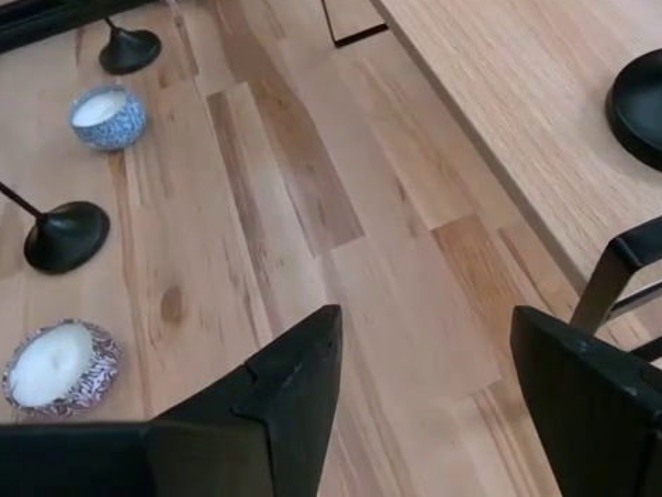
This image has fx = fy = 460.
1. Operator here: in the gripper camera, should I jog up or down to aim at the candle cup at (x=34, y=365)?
down
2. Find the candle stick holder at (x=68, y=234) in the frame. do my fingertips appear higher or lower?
Lower.
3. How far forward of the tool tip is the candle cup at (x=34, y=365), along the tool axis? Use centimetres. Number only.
14.9
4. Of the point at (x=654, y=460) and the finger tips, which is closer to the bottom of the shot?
The point at (x=654, y=460).
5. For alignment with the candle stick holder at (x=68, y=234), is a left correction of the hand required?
Yes.
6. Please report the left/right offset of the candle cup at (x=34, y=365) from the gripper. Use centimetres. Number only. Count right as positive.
-24.3
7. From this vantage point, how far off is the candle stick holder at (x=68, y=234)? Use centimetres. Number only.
36.7
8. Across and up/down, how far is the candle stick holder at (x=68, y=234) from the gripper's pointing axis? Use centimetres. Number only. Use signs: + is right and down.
-27.4, 6.6
